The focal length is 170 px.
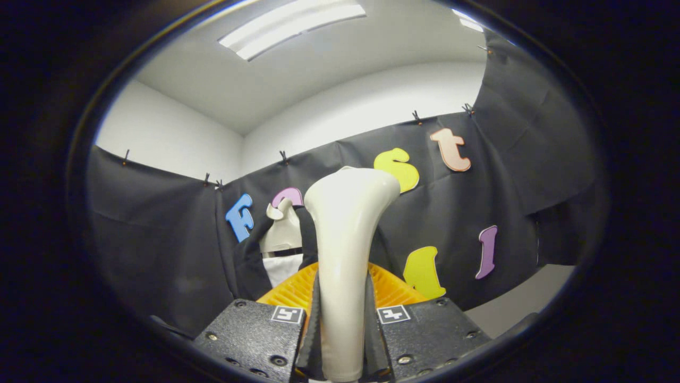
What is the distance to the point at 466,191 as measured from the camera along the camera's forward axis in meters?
0.635

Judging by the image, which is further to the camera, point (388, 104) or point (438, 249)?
point (388, 104)

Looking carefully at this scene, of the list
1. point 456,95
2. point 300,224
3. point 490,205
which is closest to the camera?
point 300,224

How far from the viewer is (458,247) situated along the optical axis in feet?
1.893

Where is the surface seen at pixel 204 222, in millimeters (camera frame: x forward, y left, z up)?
(707, 791, -182)

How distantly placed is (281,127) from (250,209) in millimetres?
1047

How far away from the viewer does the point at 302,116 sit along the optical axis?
1400mm

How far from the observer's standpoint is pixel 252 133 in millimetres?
1634

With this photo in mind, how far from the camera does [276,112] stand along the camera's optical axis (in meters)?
1.563

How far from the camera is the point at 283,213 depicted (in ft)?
1.200

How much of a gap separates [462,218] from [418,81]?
127.8 centimetres

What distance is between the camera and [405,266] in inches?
23.82

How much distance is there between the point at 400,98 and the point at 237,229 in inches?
58.21

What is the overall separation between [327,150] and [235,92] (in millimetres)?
1282

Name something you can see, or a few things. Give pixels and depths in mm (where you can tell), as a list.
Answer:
- black cloth wall (159, 255)
- cream-white garment steamer (346, 250): 109 mm
- white garment (281, 268): 302 mm
- ceiling light (292, 24)

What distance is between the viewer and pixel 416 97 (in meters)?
0.992

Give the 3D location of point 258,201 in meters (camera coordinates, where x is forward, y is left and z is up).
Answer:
(0.839, 0.461, -0.046)

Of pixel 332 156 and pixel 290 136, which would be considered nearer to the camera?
pixel 332 156
